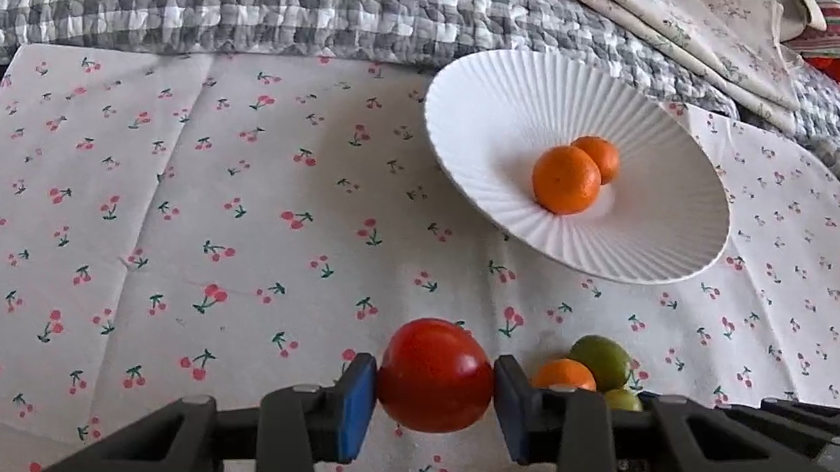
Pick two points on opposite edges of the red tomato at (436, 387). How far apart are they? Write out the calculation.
Real size: about 3.3 cm
Edge pixels: (436, 319), (436, 433)
Apparent size = 433 - 319 = 114 px
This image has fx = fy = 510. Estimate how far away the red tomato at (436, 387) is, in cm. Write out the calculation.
Depth = focal length * real size / apparent size = 510 * 3.3 / 114 = 14.8 cm
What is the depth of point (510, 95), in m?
0.345
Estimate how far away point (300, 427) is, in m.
0.084
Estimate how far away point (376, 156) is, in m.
0.311
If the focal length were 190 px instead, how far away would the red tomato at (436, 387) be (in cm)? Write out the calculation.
Depth = focal length * real size / apparent size = 190 * 3.3 / 114 = 5.5 cm
